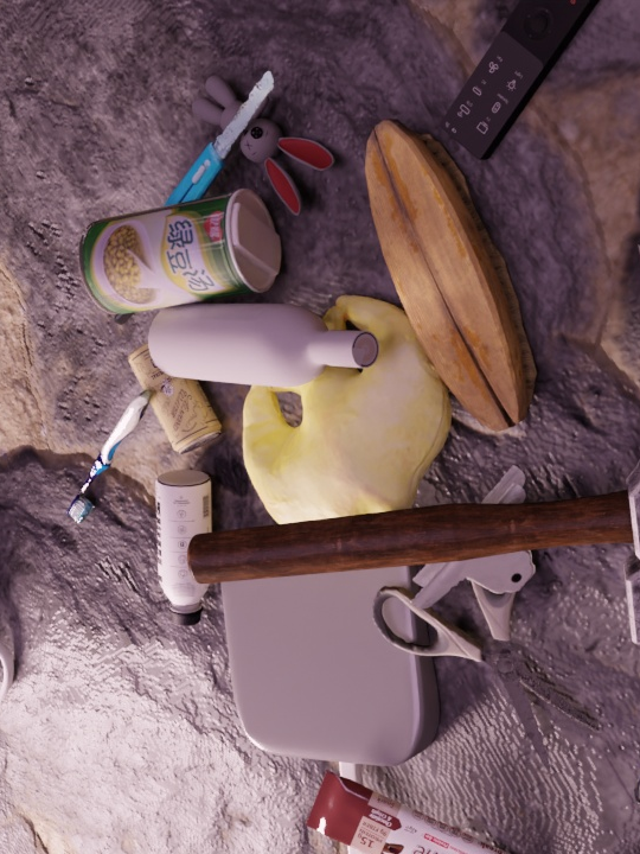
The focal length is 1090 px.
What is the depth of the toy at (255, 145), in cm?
70.8
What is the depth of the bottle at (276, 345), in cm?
69.5
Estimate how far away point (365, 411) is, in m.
0.669
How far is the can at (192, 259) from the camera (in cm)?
72.7
